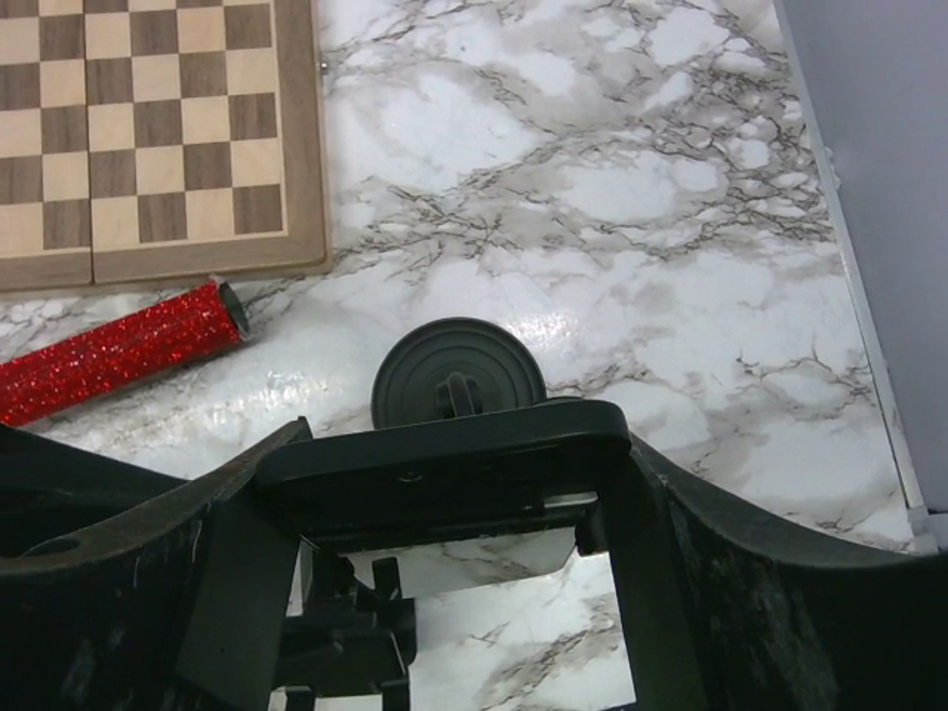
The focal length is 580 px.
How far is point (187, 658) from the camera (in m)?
0.083
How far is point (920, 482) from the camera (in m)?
0.399
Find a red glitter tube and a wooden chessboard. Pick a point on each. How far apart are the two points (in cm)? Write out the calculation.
Red glitter tube: pixel (202, 322), depth ≈ 34.4 cm
Wooden chessboard: pixel (163, 147), depth ≈ 36.6 cm
Offset across the image ≈ 11.8 cm
Depth offset = 36.6 - 34.4 = 2.2 cm
Straight-line distance = √(offset across the image² + depth offset²) = √(11.8² + 2.2²) = 12.0 cm
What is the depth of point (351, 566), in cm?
15.4
